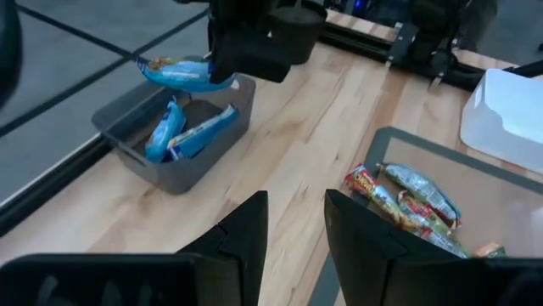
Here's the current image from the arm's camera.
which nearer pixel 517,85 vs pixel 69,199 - Pixel 69,199
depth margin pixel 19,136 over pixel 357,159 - 118.8 centimeters
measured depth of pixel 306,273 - 31.9 centimeters
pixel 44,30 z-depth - 235.9 centimeters
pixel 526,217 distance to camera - 38.7 centimeters
